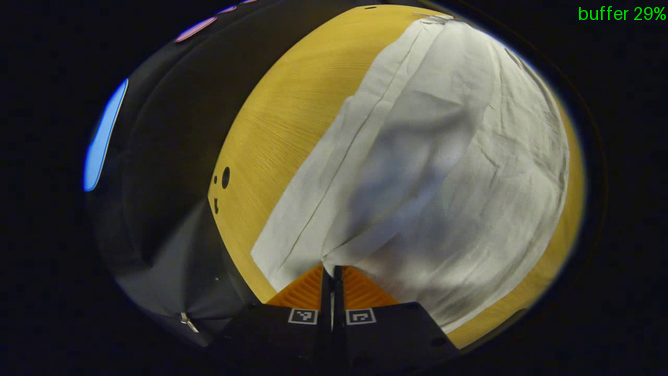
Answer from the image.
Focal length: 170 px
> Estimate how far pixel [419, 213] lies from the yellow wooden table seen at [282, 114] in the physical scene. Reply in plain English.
Roughly 0.254 metres in a straight line.
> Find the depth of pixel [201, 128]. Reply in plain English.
It's roughly 0.302 metres from the lens.
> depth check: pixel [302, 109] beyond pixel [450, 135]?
yes
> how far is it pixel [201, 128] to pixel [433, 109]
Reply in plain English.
I get 0.481 metres.
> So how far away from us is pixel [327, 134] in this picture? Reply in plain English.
Looks like 0.169 metres.
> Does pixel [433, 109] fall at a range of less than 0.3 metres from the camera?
yes
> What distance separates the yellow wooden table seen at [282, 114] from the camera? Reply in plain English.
It's 0.239 metres away.
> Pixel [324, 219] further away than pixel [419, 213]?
yes
